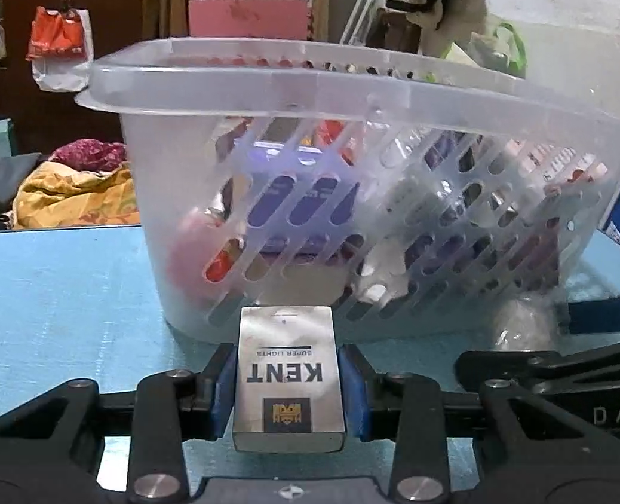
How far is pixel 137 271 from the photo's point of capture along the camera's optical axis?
0.835ft

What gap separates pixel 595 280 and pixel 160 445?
0.345 m

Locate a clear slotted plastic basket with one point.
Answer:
(347, 211)

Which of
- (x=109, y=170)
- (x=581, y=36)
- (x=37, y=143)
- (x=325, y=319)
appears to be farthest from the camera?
(x=37, y=143)

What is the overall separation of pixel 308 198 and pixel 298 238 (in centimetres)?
1.9

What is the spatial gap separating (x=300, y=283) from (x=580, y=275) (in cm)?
24.4

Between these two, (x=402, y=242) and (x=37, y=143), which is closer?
(x=402, y=242)

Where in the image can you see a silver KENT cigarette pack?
(288, 379)

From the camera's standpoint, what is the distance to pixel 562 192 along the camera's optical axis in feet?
0.646

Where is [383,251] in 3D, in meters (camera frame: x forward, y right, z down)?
(0.198, 0.033, 0.000)

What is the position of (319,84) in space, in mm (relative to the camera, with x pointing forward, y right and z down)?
(135, 4, -53)

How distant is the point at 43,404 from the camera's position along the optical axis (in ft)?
0.254

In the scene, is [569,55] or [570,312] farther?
[569,55]

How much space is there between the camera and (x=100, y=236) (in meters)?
0.285

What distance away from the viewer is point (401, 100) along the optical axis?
0.142 m

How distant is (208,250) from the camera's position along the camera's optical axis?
0.179 meters

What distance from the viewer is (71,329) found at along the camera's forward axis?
204mm

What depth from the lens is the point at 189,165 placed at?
0.155m

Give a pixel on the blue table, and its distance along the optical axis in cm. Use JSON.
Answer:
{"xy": [18, 307], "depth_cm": 21.1}

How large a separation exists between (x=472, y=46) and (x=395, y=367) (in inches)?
41.70
